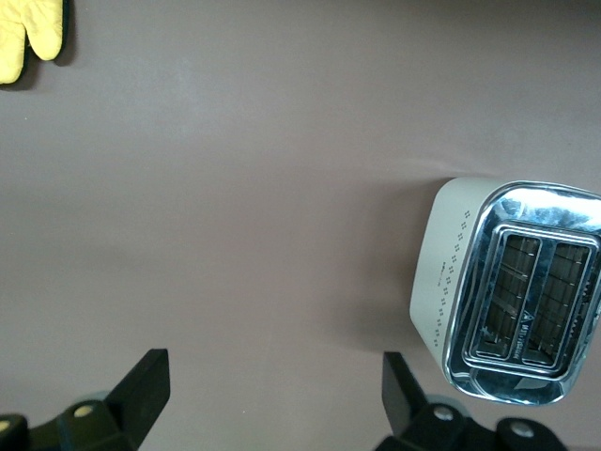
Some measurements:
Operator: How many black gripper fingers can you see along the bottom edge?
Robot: There are two black gripper fingers.
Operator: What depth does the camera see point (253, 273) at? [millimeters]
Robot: about 577 millimetres
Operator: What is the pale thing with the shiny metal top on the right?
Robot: It is a toaster.
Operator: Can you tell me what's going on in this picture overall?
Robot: The camera looks down at a plain grey surface, with a white and chrome toaster on the right and part of a yellow, glove-like item in the top left corner. Black gripper parts reach in from the bottom edge, and most of the surface between them is empty.
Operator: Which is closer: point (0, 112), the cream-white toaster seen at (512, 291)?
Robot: the cream-white toaster seen at (512, 291)
